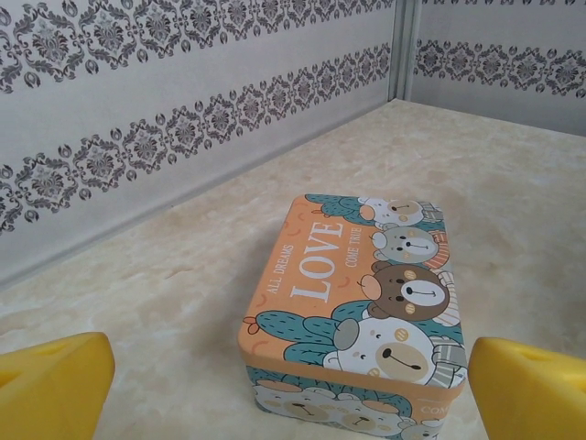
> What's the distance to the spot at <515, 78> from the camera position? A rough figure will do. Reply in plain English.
Roughly 644 mm from the viewpoint.
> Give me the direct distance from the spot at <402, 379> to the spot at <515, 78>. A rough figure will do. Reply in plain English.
Around 673 mm.
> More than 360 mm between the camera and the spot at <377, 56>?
Yep.
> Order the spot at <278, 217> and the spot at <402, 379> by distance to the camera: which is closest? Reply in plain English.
The spot at <402, 379>, by the look of it.
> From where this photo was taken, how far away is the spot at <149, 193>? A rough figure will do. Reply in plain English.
Maybe 491 mm.
